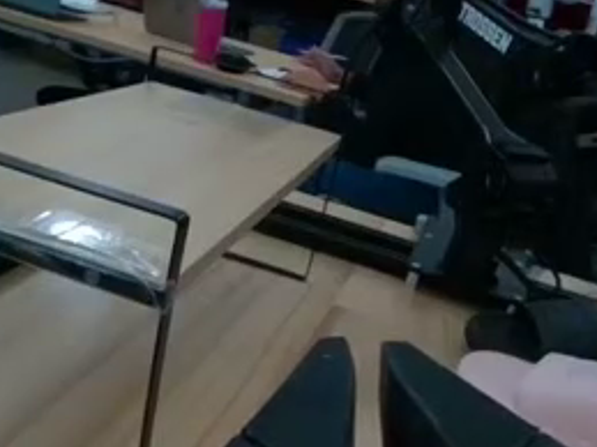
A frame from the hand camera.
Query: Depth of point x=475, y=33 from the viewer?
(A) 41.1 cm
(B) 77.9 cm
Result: B
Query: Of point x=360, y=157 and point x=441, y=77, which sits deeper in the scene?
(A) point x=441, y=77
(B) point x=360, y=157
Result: B
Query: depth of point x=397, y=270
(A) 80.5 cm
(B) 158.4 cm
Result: A
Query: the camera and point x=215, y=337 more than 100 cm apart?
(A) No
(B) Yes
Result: A
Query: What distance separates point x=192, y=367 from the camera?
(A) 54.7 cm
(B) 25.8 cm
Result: A
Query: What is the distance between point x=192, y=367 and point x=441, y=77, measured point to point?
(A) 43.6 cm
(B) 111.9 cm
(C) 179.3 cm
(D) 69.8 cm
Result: A
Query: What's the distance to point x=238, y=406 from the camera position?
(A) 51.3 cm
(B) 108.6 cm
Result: A
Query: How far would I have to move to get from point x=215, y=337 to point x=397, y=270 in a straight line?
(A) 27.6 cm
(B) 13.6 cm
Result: A
